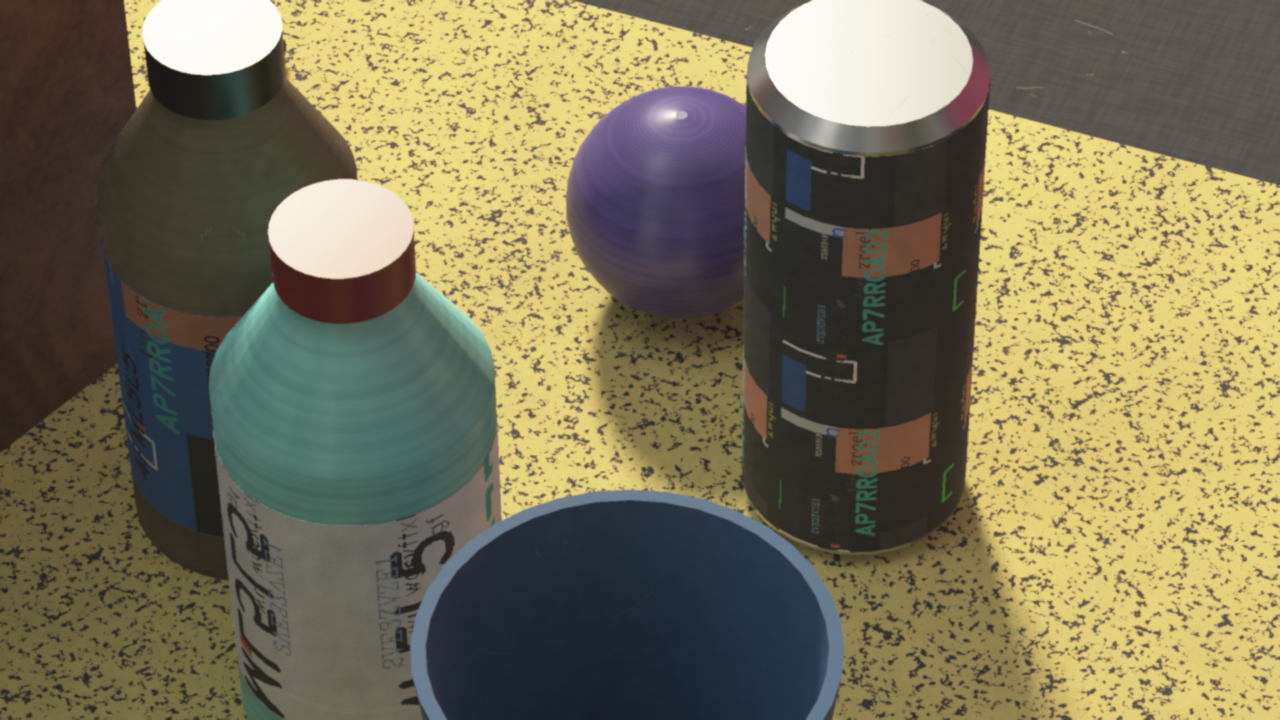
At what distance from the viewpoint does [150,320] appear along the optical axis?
3.276 feet

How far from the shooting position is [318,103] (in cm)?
117.1

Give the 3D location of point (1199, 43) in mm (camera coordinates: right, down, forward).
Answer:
(287, -163, 2313)

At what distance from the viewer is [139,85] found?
117.6 centimetres

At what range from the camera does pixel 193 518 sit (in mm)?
1039

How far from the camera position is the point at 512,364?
1.101m

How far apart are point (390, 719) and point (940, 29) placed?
0.194 m

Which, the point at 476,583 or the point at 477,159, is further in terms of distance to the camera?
the point at 477,159

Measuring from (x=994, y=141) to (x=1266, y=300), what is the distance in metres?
0.087

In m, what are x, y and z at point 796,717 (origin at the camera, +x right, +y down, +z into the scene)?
(0.032, 0.073, 0.917)

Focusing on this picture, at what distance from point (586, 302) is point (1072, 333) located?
120 mm

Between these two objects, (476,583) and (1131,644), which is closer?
(476,583)

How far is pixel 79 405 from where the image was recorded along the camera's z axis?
3.584 ft

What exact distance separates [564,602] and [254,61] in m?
0.136

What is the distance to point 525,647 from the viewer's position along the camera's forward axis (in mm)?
930

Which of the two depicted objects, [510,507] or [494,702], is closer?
[494,702]

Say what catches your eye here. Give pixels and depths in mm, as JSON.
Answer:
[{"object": "can", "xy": [861, 270], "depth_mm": 986}]

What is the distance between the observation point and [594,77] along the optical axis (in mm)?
1177
